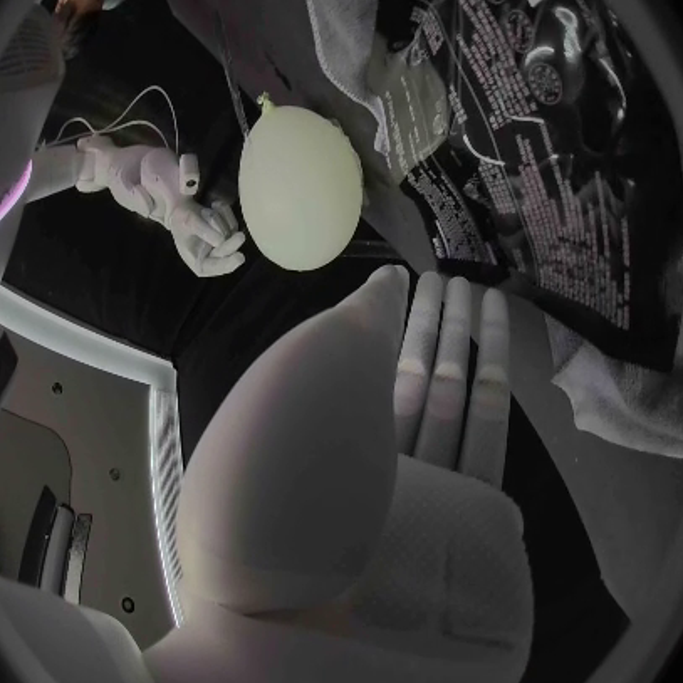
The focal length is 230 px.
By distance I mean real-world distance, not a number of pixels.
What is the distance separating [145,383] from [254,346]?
1.049 metres

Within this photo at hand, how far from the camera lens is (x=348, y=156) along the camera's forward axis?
223 mm

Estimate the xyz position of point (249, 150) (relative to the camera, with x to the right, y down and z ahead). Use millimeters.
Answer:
(-97, -165, 200)

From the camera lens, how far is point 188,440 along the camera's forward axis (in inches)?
50.38

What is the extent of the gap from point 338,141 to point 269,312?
0.931 m

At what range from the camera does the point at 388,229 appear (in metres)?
0.371

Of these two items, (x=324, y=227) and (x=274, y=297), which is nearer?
(x=324, y=227)

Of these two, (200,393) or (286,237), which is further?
(200,393)

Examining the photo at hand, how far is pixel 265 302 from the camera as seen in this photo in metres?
1.104

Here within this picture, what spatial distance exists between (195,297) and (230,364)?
57.5cm

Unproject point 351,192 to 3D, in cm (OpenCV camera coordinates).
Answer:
(1.3, -13.5, 23.7)

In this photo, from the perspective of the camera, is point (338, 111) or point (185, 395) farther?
point (185, 395)

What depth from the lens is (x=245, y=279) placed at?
1246 millimetres

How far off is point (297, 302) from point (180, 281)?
0.924 m

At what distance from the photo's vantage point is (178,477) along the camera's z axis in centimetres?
118.8

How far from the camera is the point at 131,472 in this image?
0.947 meters

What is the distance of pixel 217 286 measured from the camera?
4.517 ft

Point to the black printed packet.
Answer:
(541, 131)

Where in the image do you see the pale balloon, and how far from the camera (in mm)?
(301, 185), 213 mm
